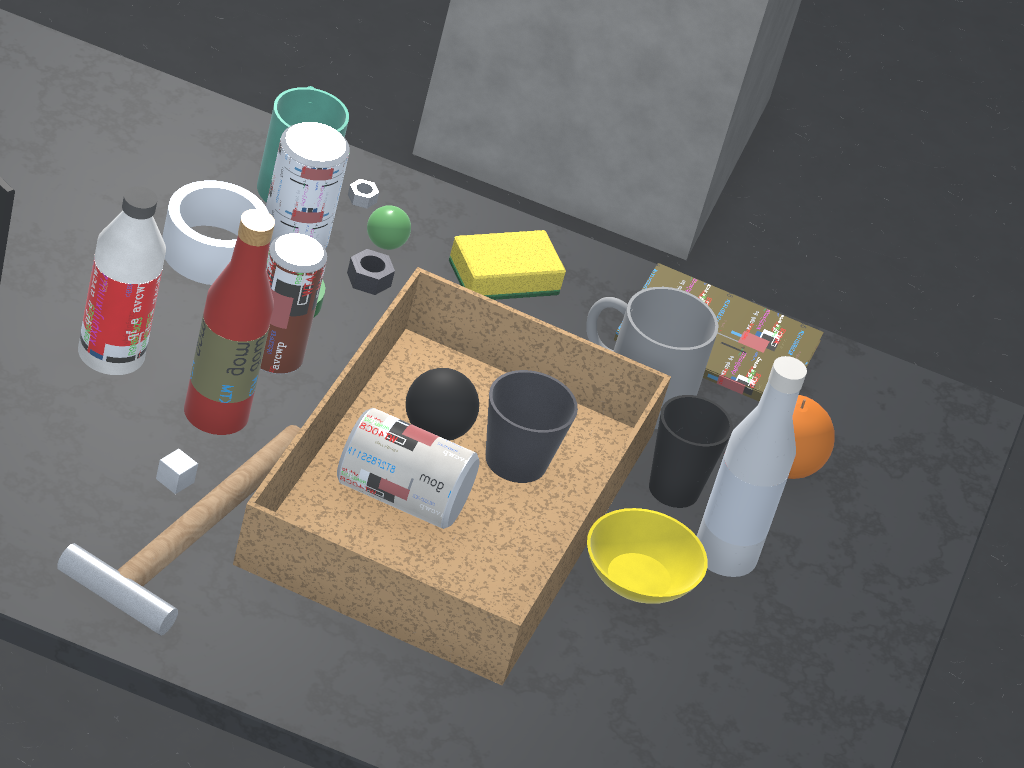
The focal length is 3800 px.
sensor-to-can near [292, 299] distance: 3.45 meters
the nut near [370, 271] depth estimate: 3.65 meters
the block near [177, 471] range from camera: 3.36 meters
viewer distance to the surface at [537, 641]: 3.33 meters
the surface at [295, 266] vs the surface at [928, 715] farther: the surface at [928, 715]
